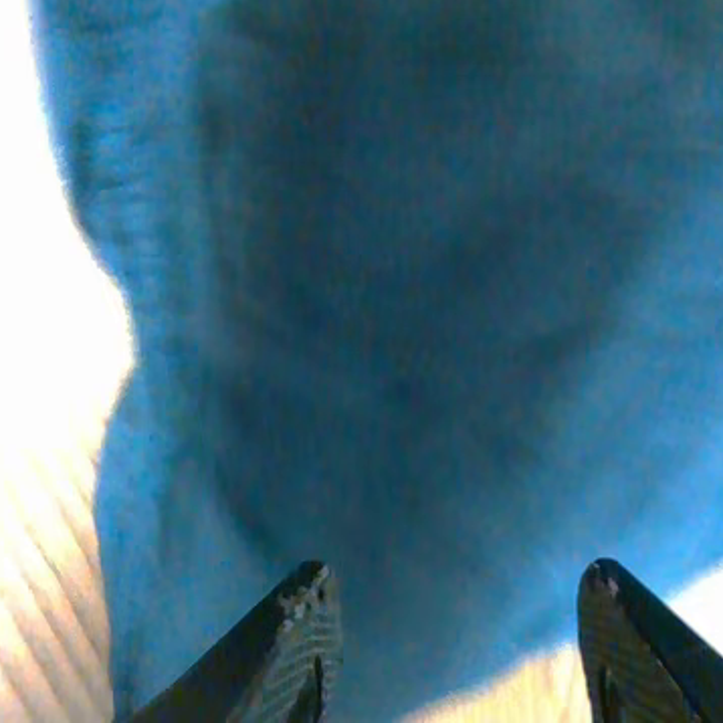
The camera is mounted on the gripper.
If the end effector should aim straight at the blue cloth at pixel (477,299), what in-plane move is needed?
0.5 cm right, then 0.1 cm up.

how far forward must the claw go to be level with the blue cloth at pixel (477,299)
Roughly 11.5 cm.

